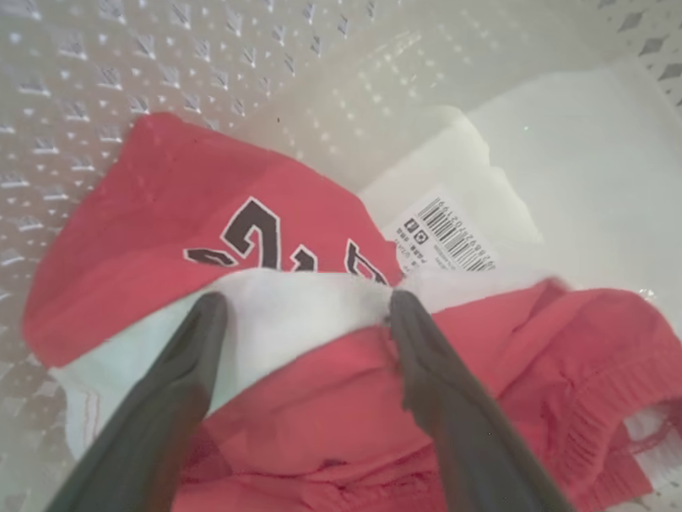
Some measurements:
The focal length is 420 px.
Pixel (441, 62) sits 6 inches from the camera.
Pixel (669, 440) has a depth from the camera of 5 inches.
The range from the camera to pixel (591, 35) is 6 inches.
